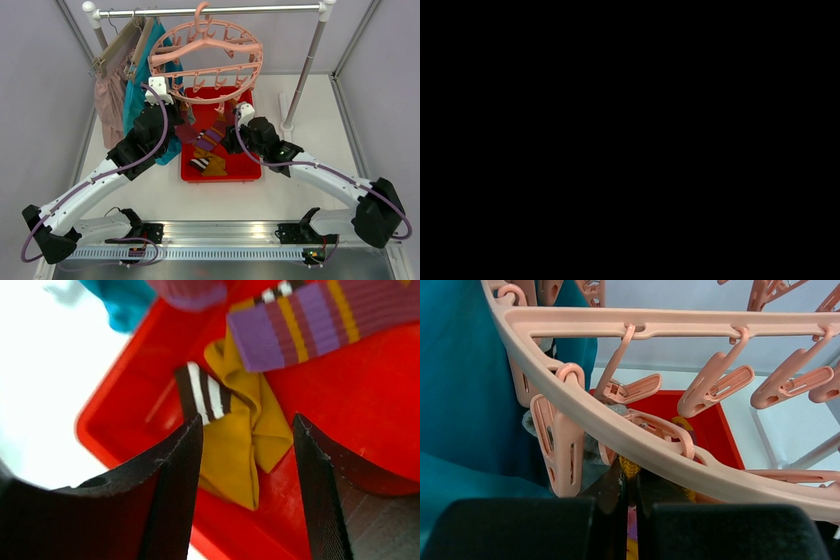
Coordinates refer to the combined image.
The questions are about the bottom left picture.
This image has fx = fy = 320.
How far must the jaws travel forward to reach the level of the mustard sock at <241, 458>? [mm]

51

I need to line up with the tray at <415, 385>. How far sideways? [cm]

15.3 to the right

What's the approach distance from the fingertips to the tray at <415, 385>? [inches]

3.9

